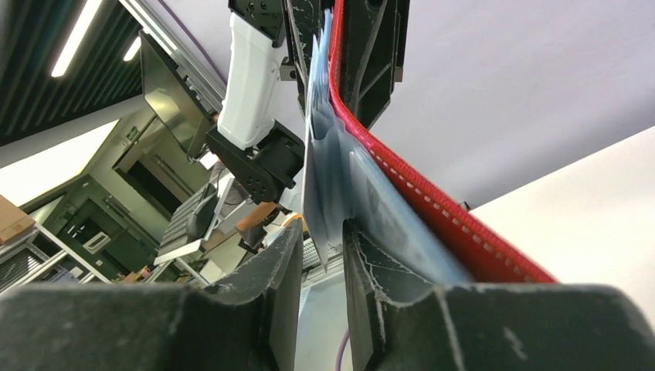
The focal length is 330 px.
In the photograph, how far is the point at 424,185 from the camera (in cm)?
9.8

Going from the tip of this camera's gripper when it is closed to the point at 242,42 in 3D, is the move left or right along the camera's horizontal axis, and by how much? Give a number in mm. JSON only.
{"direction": "left", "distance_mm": 81}

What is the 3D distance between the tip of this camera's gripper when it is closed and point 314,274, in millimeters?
870

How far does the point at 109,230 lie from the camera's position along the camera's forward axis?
494.4 cm

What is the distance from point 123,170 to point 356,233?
225.62 inches

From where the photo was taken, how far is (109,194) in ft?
16.184

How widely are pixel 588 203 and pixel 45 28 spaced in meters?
3.570

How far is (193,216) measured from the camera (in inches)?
24.96

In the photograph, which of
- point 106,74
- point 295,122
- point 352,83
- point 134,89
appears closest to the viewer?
point 352,83

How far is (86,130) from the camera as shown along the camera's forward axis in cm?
390.9

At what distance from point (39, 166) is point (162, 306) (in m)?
5.212

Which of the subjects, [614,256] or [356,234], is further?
[614,256]

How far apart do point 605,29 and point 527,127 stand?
18.4 centimetres

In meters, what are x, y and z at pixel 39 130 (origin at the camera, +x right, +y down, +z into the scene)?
(-3.040, -0.600, 3.517)

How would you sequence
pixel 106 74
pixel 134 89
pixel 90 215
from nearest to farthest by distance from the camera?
1. pixel 106 74
2. pixel 134 89
3. pixel 90 215

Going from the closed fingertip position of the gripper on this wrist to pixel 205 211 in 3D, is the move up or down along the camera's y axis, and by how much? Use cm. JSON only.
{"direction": "down", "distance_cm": 3.0}

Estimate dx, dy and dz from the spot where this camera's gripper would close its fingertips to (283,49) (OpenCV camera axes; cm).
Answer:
(-4.1, -15.5, 18.8)

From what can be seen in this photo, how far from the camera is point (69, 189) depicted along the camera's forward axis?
4757 mm

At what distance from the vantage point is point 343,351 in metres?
0.634

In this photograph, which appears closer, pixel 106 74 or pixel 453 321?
pixel 453 321

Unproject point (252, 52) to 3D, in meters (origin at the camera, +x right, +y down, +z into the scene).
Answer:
(-0.075, -0.136, 0.337)

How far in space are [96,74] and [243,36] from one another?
161.10 inches

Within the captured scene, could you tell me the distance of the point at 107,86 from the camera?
150.65 inches

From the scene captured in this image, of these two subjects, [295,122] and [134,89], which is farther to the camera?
[134,89]

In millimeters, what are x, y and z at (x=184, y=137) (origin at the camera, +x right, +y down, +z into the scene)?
(-341, -120, 806)

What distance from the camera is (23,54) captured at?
8.630ft

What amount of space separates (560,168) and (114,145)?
5.589 meters
